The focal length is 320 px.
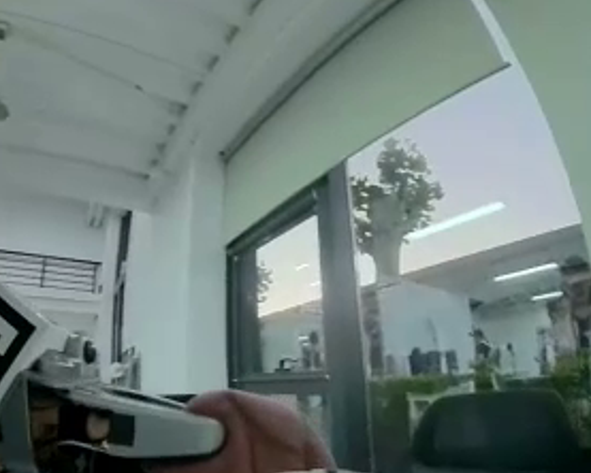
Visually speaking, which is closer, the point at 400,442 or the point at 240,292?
the point at 400,442

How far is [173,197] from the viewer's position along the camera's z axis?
248.3 centimetres

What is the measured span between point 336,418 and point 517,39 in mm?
1418

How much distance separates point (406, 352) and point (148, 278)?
240.1cm

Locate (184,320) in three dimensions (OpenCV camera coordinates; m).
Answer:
(-0.657, 0.470, 1.818)

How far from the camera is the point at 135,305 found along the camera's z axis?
9.951ft

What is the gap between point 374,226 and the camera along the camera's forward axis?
1.274m

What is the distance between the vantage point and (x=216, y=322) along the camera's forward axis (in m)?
1.910

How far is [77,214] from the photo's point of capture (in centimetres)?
715.7

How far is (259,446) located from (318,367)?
3.910ft

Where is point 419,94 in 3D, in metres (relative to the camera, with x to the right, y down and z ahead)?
(0.420, -0.518, 1.093)

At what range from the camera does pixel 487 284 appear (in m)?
0.854

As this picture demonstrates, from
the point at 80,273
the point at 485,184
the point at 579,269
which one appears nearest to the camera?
the point at 579,269

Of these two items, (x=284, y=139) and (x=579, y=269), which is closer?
(x=579, y=269)

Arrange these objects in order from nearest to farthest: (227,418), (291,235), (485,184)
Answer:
(227,418), (485,184), (291,235)

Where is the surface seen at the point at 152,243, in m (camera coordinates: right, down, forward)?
(-1.256, 0.034, 2.809)

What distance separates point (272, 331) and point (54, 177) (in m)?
2.463

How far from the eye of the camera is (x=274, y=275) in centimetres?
175.4

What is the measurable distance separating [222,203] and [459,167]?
1.627m

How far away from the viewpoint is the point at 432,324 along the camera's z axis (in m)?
0.982

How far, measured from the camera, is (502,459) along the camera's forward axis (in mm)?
464

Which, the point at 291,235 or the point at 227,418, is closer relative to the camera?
the point at 227,418

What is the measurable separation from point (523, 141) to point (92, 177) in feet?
10.442
